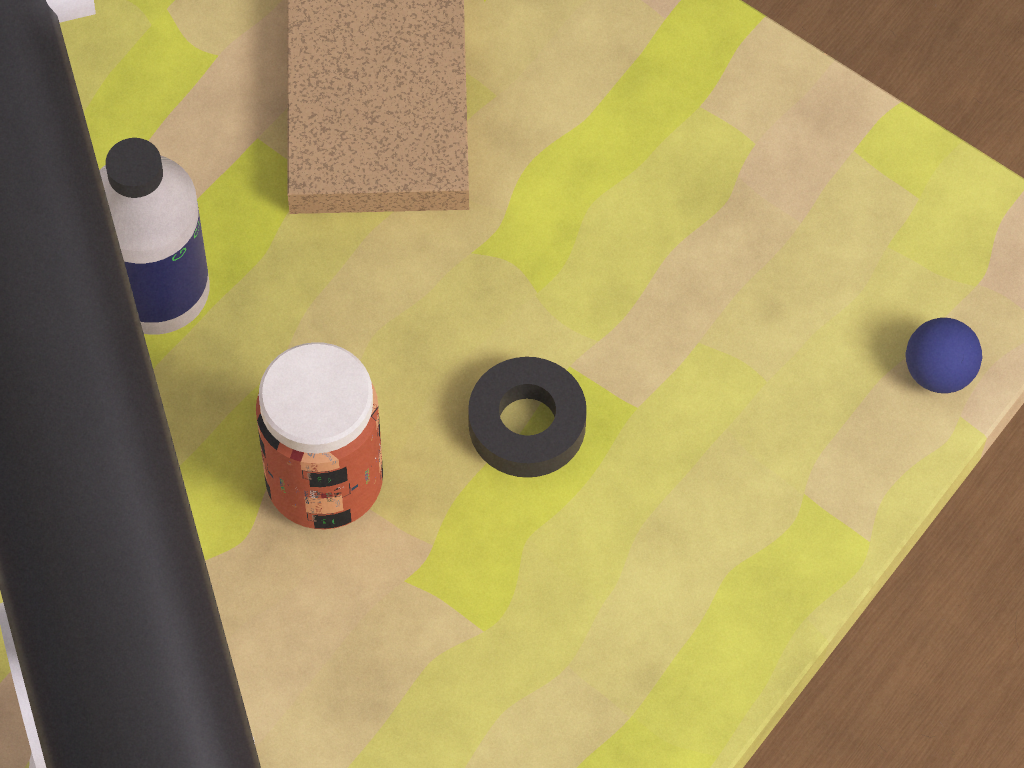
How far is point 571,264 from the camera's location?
83.44 inches

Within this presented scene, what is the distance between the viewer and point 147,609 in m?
1.250

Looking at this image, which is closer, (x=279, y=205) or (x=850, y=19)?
(x=279, y=205)

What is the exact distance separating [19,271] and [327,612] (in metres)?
0.775

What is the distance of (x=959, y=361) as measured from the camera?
2050 mm

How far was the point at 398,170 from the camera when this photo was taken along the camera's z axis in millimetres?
2118

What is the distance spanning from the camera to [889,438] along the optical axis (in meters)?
2.071

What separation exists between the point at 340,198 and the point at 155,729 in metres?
0.905

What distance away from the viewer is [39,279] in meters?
1.269

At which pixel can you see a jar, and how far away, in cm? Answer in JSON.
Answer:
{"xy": [319, 436], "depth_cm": 194.6}

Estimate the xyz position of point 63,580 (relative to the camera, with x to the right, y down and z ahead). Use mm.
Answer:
(-152, 67, 1251)

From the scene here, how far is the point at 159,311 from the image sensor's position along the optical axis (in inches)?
81.64

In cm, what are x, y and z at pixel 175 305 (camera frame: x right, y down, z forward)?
(-19.0, -4.4, 207.4)

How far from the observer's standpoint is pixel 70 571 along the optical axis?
4.103 feet

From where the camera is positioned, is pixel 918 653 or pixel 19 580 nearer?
pixel 19 580

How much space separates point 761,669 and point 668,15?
0.420m

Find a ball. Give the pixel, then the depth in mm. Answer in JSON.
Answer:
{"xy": [943, 355], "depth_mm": 2049}

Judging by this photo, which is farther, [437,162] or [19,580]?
[437,162]

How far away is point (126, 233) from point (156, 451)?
2.429ft
